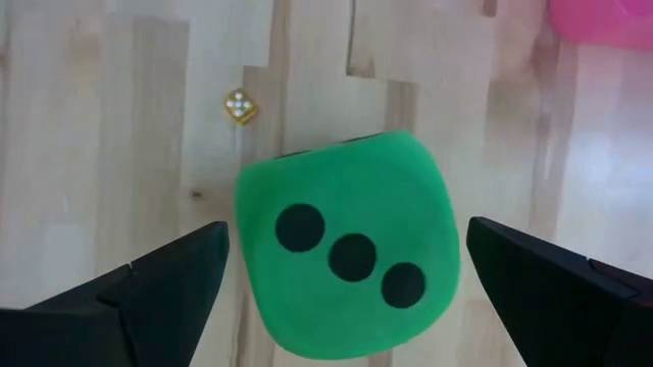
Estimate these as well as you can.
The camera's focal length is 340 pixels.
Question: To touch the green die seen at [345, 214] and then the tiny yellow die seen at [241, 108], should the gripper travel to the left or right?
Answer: Left

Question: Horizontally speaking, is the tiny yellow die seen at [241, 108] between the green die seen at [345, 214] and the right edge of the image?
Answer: No

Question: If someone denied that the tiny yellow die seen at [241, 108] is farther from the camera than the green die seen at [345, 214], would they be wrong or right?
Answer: Wrong

